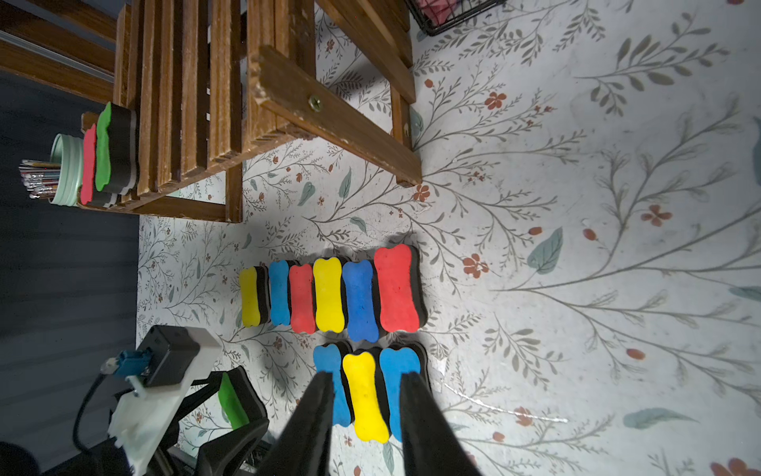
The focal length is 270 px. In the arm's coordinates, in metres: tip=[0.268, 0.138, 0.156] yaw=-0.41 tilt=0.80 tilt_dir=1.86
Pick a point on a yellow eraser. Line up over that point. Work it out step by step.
Yellow eraser: pixel (371, 427)
Spot straight below the gripper: (471, 318)
Offset right in the picture: about -0.084 m
Offset up in the picture: about -0.094 m
Picture right, in the arm's axes = (cos(yaw), sin(yaw)) = (cos(-0.41), sin(-0.41)) = (0.917, -0.399)
Picture up, in the arm's axes = (-sin(yaw), cos(yaw)) = (0.399, 0.917)
Move = offset right * picture right + offset up * picture up = -0.084 * (0.917, -0.399) + (-0.094) * (0.399, 0.917) = (-0.115, -0.053) m
Target = tip + move = (0.268, 0.138) + (-0.115, -0.053) = (0.153, 0.085) m
Length of the move = sqrt((-0.115)^2 + (-0.053)^2) = 0.127 m
Already lined up (within 0.02 m)? 0.127 >= 0.02, so no
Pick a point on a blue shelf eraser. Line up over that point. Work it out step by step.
Blue shelf eraser: pixel (281, 266)
Spot straight below the gripper: (471, 318)
Offset right in the picture: about -0.212 m
Offset up in the picture: about 0.038 m
Picture right, in the arm's axes = (cos(yaw), sin(yaw)) = (cos(-0.41), sin(-0.41)) = (0.917, -0.399)
Picture up, in the arm's axes = (-sin(yaw), cos(yaw)) = (0.399, 0.917)
Move = offset right * picture right + offset up * picture up = -0.212 * (0.917, -0.399) + 0.038 * (0.399, 0.917) = (-0.179, 0.119) m
Target = tip + move = (0.268, 0.138) + (-0.179, 0.119) = (0.089, 0.257) m
Length of the move = sqrt((-0.179)^2 + 0.119^2) = 0.215 m
Already lined up (within 0.02 m)? 0.215 >= 0.02, so no
